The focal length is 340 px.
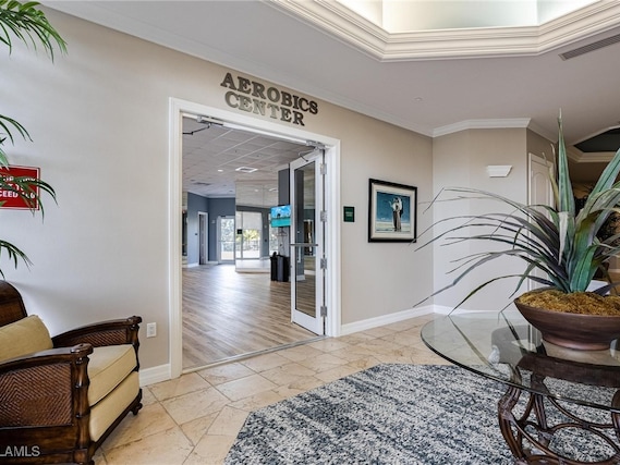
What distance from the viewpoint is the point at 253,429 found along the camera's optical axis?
2.08 m

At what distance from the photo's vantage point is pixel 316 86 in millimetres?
3703

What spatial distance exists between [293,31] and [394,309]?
3.54m

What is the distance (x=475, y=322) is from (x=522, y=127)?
3773 mm

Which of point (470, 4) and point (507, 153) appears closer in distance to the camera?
point (470, 4)

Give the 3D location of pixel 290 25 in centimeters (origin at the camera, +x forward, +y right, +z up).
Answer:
(267, -15, 162)

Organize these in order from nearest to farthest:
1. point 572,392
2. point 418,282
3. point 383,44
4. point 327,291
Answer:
point 572,392 < point 383,44 < point 327,291 < point 418,282

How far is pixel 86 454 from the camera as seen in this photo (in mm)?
1628

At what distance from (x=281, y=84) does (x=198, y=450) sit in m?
3.19

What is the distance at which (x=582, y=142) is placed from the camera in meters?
6.27

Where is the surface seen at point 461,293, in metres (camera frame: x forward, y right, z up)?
(4.88, 2.18, -0.88)

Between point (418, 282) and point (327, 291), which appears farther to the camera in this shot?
point (418, 282)

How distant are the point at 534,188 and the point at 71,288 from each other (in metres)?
5.56

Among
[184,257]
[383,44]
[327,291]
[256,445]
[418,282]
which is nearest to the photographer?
[256,445]

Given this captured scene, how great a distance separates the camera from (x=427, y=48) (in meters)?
3.05

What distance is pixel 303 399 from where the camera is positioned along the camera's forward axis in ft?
8.02

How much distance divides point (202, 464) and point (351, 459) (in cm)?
78

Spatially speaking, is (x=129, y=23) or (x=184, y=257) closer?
(x=129, y=23)

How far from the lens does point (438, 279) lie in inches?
202

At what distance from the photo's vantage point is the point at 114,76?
260 cm

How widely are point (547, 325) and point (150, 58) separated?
10.5 feet

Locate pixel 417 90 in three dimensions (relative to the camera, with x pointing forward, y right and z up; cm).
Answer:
(383, 122, 160)

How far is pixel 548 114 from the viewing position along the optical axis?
4.45 m
